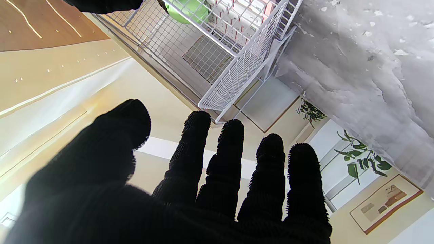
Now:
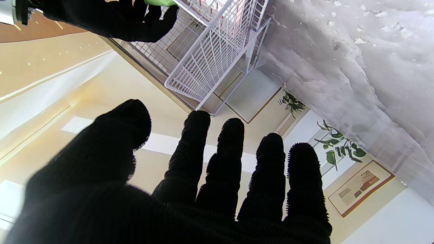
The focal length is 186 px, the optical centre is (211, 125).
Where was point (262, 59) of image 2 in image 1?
[283, 68]
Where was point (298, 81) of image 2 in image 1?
[320, 91]
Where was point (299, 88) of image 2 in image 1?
[319, 97]
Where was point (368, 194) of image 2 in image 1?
[394, 210]
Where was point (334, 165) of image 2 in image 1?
[356, 178]
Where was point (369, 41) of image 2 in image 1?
[413, 53]
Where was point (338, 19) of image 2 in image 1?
[378, 29]
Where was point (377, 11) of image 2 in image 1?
[428, 21]
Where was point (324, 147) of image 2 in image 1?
[346, 158]
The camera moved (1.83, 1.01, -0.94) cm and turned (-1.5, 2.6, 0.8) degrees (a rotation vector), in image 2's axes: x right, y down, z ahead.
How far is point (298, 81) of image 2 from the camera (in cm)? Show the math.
Match in image 1: (320, 91)
Lens distortion: small
With the camera's turn undone = (320, 91) rotated by (1.5, -2.6, -0.8) degrees = (309, 85)
Parallax in x = 309 - 298 = 11 px
Pixels from centre = 309 - 211 = 98 px
Depth = (focal length * move right - pixels from centre * move ahead) / parallax = (186 * 1.83 - 98 * (-0.94)) / 11 = (340.38 - (-92.12)) / 11 = 432.5 / 11 = 39.3 cm
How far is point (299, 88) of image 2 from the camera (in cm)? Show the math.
Match in image 1: (319, 97)
Lens distortion: small
With the camera's turn undone = (319, 97) rotated by (1.5, -2.6, -0.8) degrees = (308, 91)
Parallax in x = 308 - 299 = 9 px, too small to triangulate
Depth: about 41.3 cm
